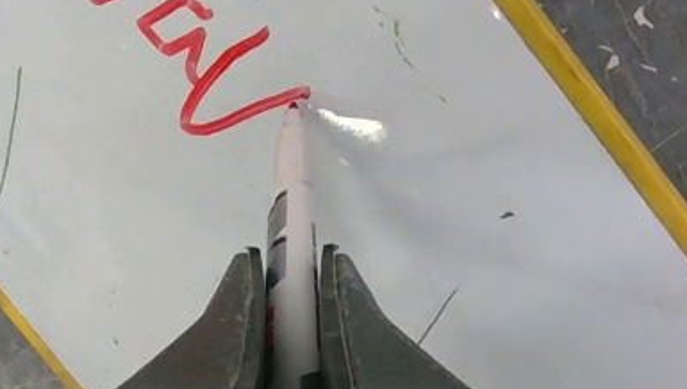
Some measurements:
Give me the range from the camera to point column 138, row 120.
around 8.5 inches

Point column 627, row 343 and point column 77, row 179: which of them is farther from the lens?
point column 77, row 179

How far is point column 586, row 31 from me, looking through this camera?
around 13.5 inches

What depth does the camera see point column 680, row 220 at?
around 6.7 inches

